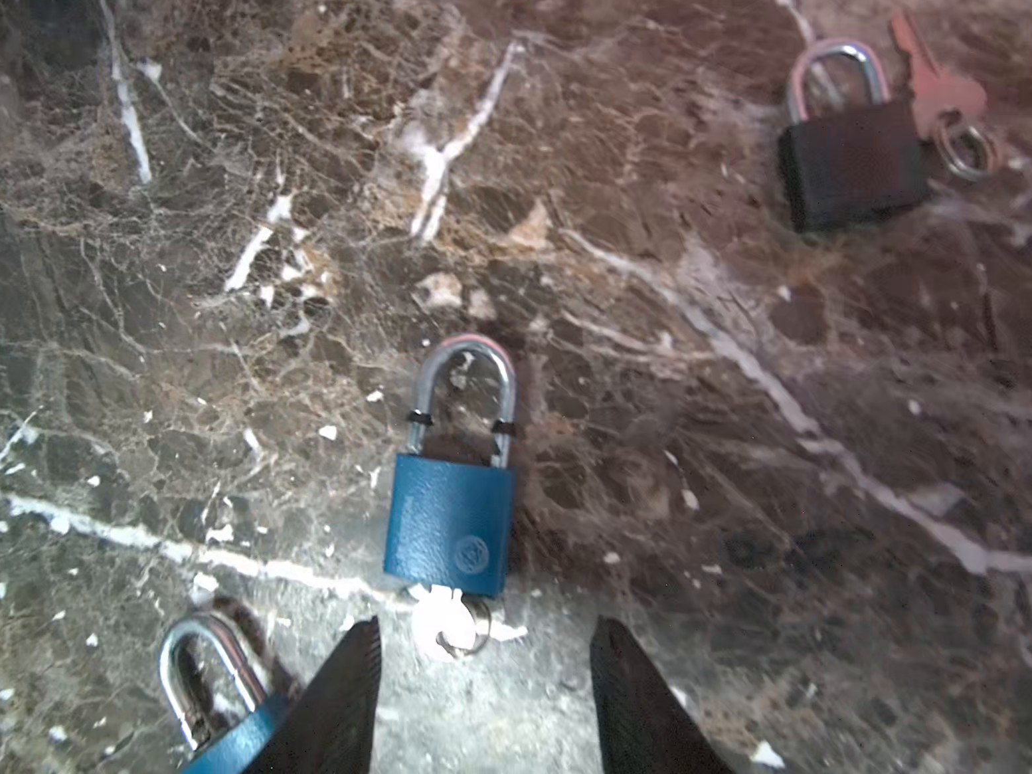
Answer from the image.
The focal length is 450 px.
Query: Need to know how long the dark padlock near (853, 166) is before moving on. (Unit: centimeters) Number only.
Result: 5.2
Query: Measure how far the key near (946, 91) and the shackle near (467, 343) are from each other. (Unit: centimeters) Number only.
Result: 15.4
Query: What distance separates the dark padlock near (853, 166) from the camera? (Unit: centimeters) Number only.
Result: 12.3
